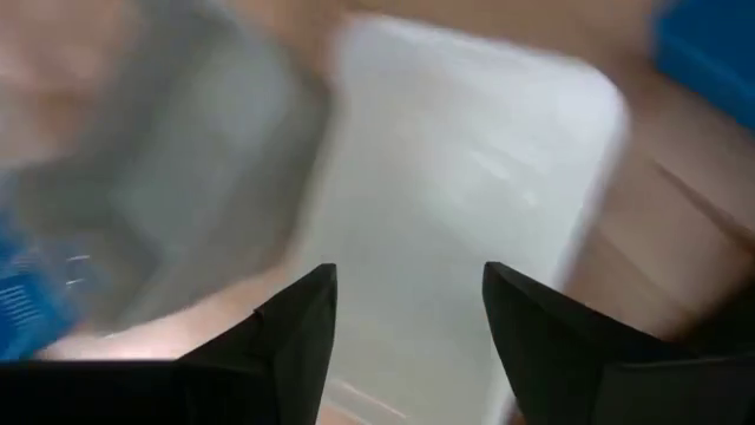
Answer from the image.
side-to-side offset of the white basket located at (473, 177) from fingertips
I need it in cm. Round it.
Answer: right: 6
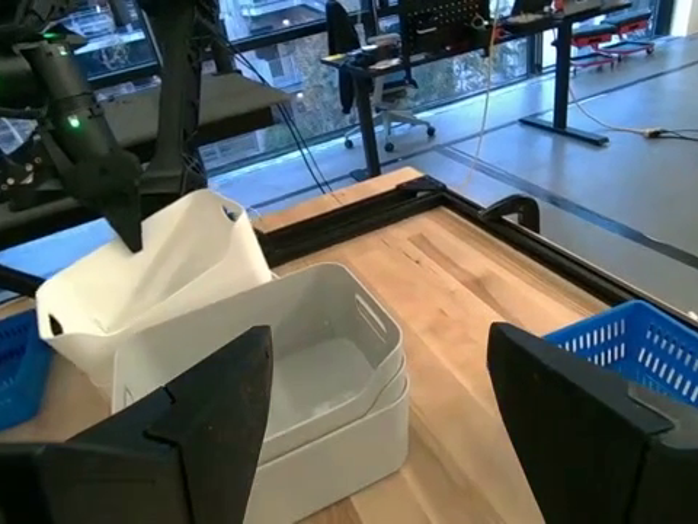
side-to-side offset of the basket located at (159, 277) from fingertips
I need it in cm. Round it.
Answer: left: 21
